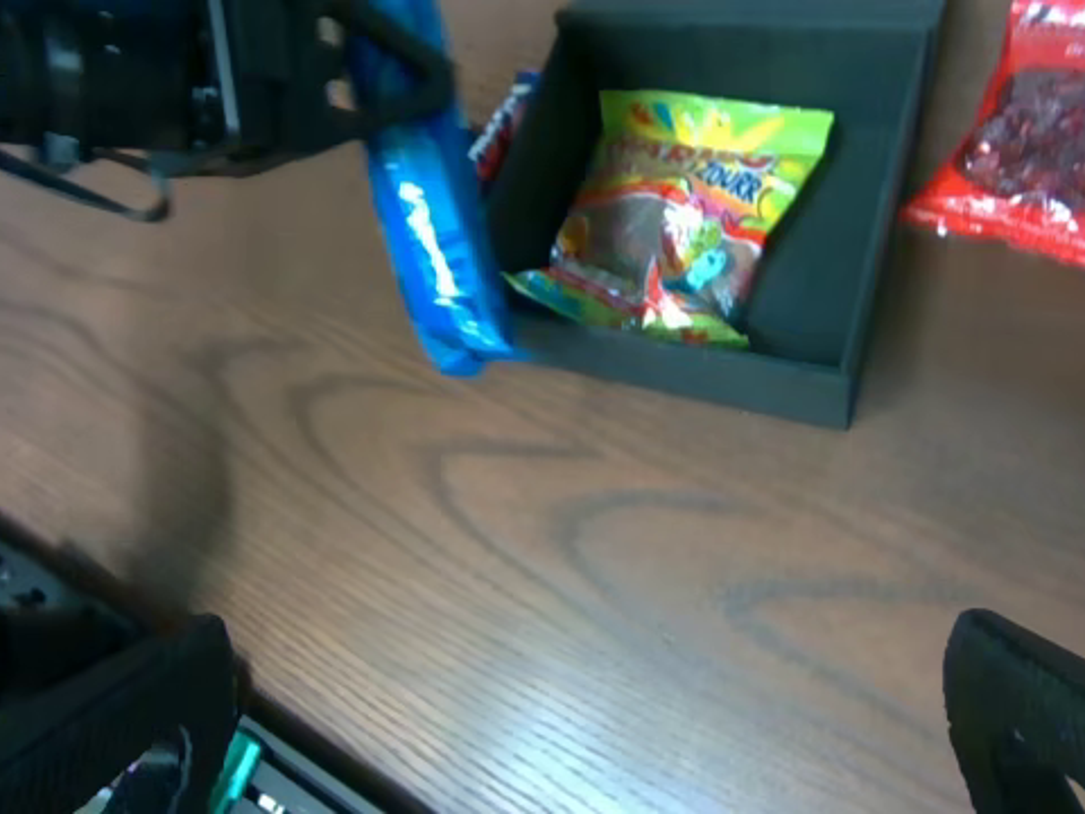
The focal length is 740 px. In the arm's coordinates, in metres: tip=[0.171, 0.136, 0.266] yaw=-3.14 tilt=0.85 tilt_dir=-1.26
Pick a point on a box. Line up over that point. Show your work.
Box: pixel (835, 55)
Going straight down, the gripper lands at: (771, 684)
Offset right in the image ≈ 0.062 m
Offset up in the image ≈ 0.299 m
Image right, in the arm's axes = (cos(yaw), sin(yaw)) = (cos(-3.14), sin(-3.14)) = (-1.000, -0.002)
Image up, in the arm's axes = (-sin(yaw), cos(yaw)) = (0.002, -1.000)
Move = offset right · image right + offset up · image up = 0.062 · (-1.000, -0.002) + 0.299 · (0.002, -1.000) = (-0.061, -0.299) m
Target = tip + move = (0.171, 0.136) + (-0.061, -0.299) = (0.110, -0.163) m
Distance to move = √((-0.061)² + (-0.299)²) = 0.305 m
Already lined up (within 0.02 m)? 0.305 ≥ 0.02, so no
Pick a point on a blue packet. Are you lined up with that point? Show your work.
Blue packet: pixel (421, 172)
Going straight down, the gripper lands at: (771, 684)
Offset right in the image ≈ -0.106 m
Offset up in the image ≈ 0.190 m
Image right, in the arm's axes = (cos(yaw), sin(yaw)) = (cos(-3.14), sin(-3.14)) = (-1.000, -0.002)
Image up, in the arm's axes = (-sin(yaw), cos(yaw)) = (0.002, -1.000)
Move = offset right · image right + offset up · image up = -0.106 · (-1.000, -0.002) + 0.190 · (0.002, -1.000) = (0.106, -0.190) m
Target = tip + move = (0.171, 0.136) + (0.106, -0.190) = (0.277, -0.054) m
Distance to move = √(0.106² + (-0.190)²) = 0.218 m
Lined up (within 0.02 m)? 0.218 ≥ 0.02, so no
